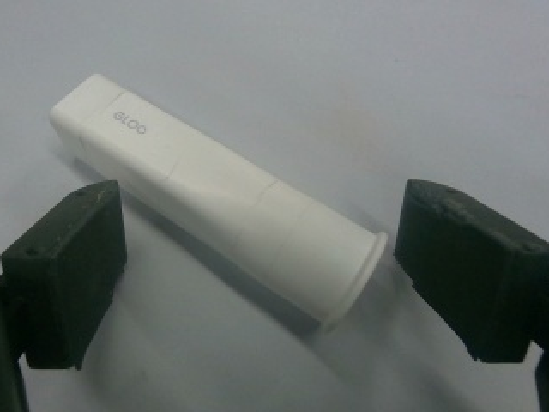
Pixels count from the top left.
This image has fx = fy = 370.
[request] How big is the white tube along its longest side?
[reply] 87 mm
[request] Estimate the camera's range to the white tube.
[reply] 82 mm
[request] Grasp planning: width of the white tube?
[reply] 22 mm
